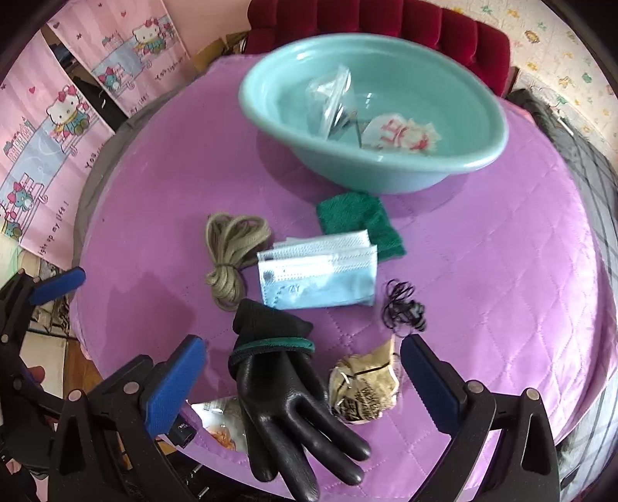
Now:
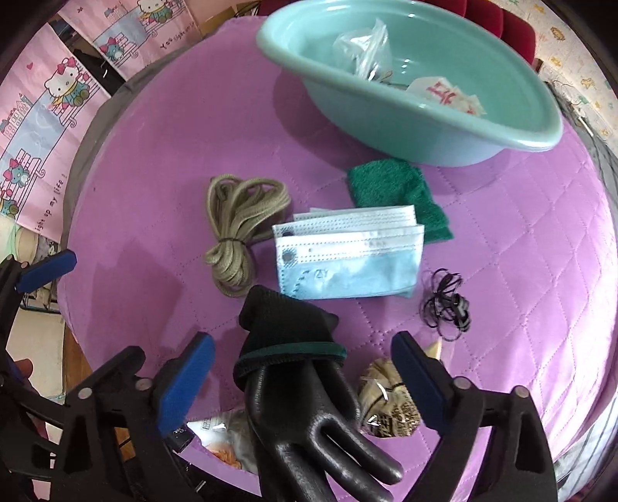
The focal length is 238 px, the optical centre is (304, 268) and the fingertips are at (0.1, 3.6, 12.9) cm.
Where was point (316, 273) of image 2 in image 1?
[290, 288]
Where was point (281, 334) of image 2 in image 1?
[263, 333]
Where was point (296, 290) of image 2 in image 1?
[276, 302]
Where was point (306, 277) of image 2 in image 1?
[282, 291]
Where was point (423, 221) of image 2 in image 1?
[378, 242]
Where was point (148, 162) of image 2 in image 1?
[153, 199]
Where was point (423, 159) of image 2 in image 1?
[381, 190]
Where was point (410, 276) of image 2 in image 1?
[368, 287]
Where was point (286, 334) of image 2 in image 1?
[266, 333]
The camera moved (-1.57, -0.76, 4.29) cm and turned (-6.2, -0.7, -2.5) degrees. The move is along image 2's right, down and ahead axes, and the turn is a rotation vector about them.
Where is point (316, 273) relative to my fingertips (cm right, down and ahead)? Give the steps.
Same point in image 1: (290, 288)
Lens distortion: small
Without the rotation = (290, 288) rotated by (6.2, 0.7, 2.5) degrees = (293, 262)
Shift in x = 293 - 316 = -23 px
Pixels from centre = 293 - 304 = -11 px
Depth = (focal length × move right - pixels from centre × move ahead) / shift = (238 × (-1.57) - (-11) × 4.29) / (-23) = (-373.66 - (-47.19)) / (-23) = -326.47 / (-23) = 14.2 cm
Right of the camera = (x - centre x) × depth / focal length = (316 - 304) × 14.2 / 238 = 0.7 cm
Down from the camera = (y - centre y) × depth / focal length = (273 - 268) × 14.2 / 238 = 0.3 cm
From the fingertips = (right, down, depth) - fingertips = (0.7, 0.3, 14.2) - (0.1, 3.6, 12.9) = (0.6, -3.3, 1.3) cm
Between the fingers? no
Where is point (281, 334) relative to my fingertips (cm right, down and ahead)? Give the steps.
Same point in image 1: (263, 333)
Lens distortion: small
Without the rotation = (263, 333) rotated by (6.2, 0.7, 2.5) degrees = (265, 304)
Shift in y = 304 - 334 = -30 px
Pixels from centre = 304 - 268 = 36 px
Depth = (focal length × move down - pixels from centre × move ahead) / shift = (238 × (-0.76) - 36 × 4.29) / (-30) = (-180.88 - 154.44) / (-30) = -335.32 / (-30) = 11.2 cm
Right of the camera = (x - centre x) × depth / focal length = (281 - 304) × 11.2 / 238 = -1.1 cm
Down from the camera = (y - centre y) × depth / focal length = (334 - 268) × 11.2 / 238 = 3.1 cm
From the fingertips = (right, down, depth) - fingertips = (-1.1, 3.1, 11.2) - (0.1, 3.6, 12.9) = (-1.2, -0.5, -1.7) cm
Between the fingers? yes
